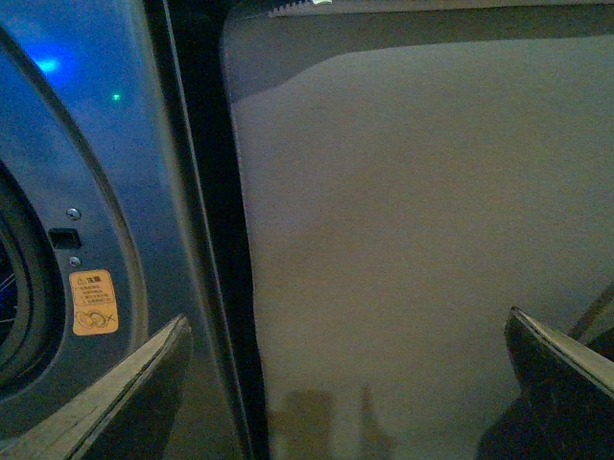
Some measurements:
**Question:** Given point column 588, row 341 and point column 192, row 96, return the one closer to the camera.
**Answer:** Point column 192, row 96

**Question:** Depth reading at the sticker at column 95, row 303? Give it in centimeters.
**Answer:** 28.5 cm

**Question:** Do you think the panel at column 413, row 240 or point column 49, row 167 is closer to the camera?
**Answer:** Point column 49, row 167

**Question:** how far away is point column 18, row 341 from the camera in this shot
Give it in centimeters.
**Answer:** 30.9 cm

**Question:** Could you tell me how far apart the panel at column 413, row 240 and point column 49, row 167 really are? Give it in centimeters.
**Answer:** 23.9 cm

